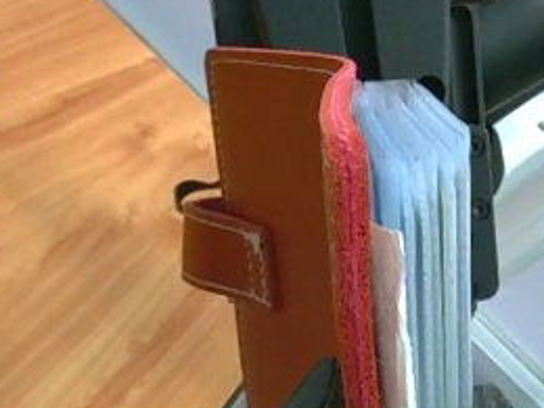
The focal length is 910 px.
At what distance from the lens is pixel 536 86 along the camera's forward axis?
331 mm

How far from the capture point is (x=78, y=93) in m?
0.804

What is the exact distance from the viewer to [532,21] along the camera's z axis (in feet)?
1.026

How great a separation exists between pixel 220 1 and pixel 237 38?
10 mm

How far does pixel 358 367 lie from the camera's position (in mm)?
97

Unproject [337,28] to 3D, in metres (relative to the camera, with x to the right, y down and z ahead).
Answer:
(0.017, -0.043, 0.227)

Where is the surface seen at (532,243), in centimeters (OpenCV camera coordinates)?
(16.9, 2.5, 56.8)

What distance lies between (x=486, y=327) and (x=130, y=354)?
0.451 metres

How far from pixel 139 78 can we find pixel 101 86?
49mm

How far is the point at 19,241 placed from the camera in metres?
0.661

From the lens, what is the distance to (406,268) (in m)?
0.096

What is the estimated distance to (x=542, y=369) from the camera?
3.182 feet

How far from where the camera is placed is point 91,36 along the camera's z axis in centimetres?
86.5

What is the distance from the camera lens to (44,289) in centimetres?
64.7

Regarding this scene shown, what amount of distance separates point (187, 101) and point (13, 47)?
168mm

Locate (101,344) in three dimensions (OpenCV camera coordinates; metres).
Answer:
(-0.115, 0.098, 0.645)

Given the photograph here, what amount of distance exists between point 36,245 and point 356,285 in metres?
0.600
